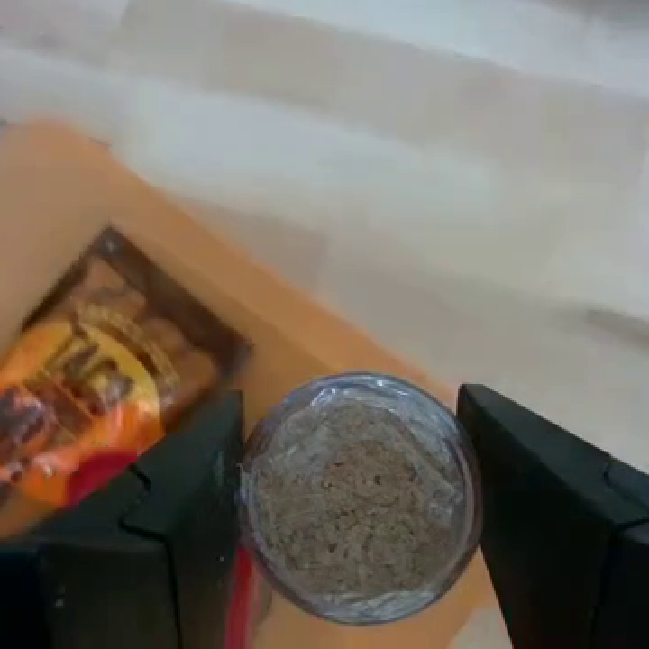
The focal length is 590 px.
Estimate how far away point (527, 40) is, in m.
0.244
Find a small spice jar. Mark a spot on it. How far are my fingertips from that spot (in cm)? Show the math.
Where the fingertips would meet: pixel (369, 425), depth ≈ 10.9 cm
Small spice jar: pixel (359, 502), depth ≈ 8.4 cm
Ahead = object depth − fingertip depth = 8.4 − 10.9 = -2.5 cm
Right of the fingertips ≈ -0.4 cm
Down from the fingertips ≈ 0.7 cm
Distance = √(ahead² + right² + down²) = √((-2.5)² + (-0.4)² + 0.7²) = 2.6 cm
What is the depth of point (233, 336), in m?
0.221
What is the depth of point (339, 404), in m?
0.088
